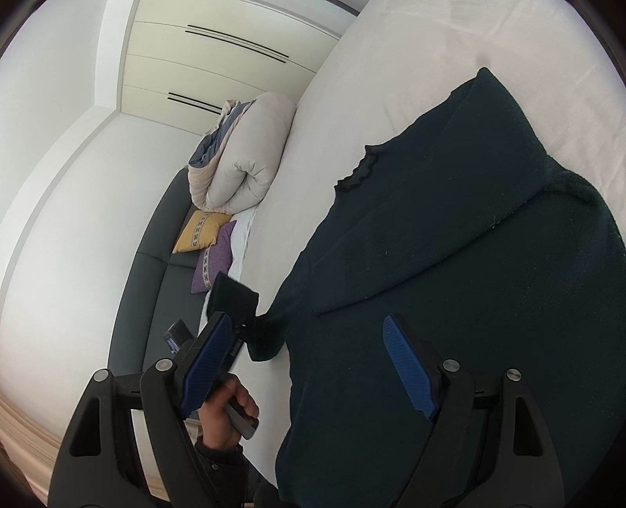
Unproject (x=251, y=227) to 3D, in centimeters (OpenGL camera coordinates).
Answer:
(-30.3, 15.7, -126.4)

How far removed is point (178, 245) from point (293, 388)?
1364 mm

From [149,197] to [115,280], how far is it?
769 mm

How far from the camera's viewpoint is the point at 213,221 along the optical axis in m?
1.402

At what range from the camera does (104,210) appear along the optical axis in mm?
1451

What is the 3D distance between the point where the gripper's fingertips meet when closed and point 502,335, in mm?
169

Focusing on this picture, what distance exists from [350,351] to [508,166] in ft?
1.015

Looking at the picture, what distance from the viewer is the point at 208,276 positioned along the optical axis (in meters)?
1.319

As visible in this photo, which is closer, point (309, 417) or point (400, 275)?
point (400, 275)

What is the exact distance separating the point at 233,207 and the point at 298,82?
1355mm

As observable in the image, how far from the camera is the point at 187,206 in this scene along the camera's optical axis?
65.51 inches

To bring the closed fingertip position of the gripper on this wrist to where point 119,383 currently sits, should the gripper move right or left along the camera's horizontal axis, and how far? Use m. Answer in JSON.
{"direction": "left", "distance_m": 0.073}

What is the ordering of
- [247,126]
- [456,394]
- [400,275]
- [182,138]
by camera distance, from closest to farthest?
[456,394] < [400,275] < [247,126] < [182,138]

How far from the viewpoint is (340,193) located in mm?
480

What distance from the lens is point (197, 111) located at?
1.958m

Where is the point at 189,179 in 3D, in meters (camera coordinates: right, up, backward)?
(-0.678, 0.447, -1.224)

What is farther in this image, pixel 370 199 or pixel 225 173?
pixel 225 173

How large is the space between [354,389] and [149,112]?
295.0 centimetres

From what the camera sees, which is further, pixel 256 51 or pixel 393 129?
pixel 256 51

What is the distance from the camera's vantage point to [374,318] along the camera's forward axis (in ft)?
0.999

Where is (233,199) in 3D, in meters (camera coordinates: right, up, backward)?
(-0.434, 0.338, -1.342)

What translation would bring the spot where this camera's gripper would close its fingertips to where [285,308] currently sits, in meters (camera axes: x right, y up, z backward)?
(-0.056, -0.084, -0.432)

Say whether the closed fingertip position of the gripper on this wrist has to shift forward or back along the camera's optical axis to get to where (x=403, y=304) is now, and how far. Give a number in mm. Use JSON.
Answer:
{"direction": "forward", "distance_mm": 139}

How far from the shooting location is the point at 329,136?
2.117 feet

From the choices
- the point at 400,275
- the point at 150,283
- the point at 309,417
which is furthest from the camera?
the point at 150,283

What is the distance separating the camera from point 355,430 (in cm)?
25.9

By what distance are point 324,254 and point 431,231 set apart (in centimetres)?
24.5
